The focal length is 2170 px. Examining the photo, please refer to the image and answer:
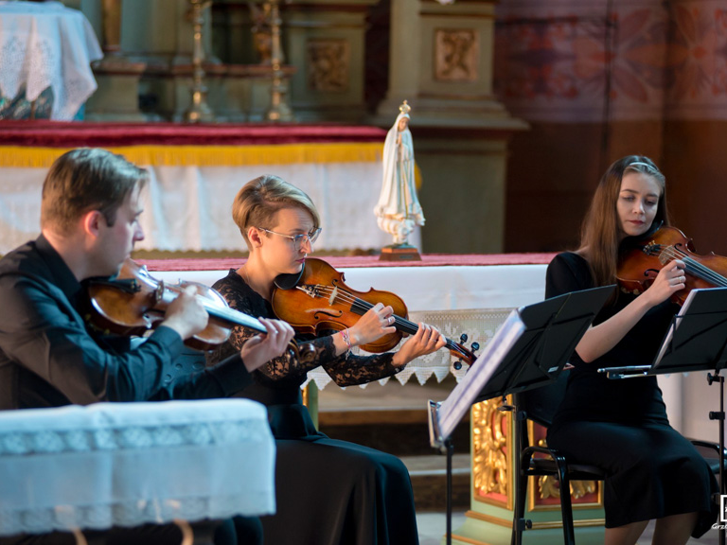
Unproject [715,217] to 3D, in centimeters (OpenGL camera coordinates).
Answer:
(228, 36, -1408)

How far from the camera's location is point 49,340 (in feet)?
13.3

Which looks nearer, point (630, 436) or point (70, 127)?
point (630, 436)

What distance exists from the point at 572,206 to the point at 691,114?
1.20 metres

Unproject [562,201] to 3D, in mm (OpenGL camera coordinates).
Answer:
(1415, 507, -15398)

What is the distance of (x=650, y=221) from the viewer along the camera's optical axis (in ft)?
21.7

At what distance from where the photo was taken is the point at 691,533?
6.17 meters

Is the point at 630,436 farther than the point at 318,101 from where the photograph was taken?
No

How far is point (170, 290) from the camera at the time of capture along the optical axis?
15.5 ft

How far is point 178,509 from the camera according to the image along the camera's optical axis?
139 inches

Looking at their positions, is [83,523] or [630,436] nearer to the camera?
[83,523]

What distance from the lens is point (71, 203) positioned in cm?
427

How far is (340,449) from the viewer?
5.44 m

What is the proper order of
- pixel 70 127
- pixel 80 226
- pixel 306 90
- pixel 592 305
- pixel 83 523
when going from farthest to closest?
1. pixel 306 90
2. pixel 70 127
3. pixel 592 305
4. pixel 80 226
5. pixel 83 523

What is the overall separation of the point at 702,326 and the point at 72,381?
6.93ft

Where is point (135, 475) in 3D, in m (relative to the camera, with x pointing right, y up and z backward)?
(-0.37, -0.33, -3.50)

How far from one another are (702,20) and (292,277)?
29.2 feet

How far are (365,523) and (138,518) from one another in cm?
184

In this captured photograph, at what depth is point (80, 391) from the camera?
408 cm

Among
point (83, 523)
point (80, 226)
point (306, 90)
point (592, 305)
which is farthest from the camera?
point (306, 90)

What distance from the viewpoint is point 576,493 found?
7484mm

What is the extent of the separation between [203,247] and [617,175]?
437 cm

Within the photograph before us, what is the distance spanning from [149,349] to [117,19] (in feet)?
27.6
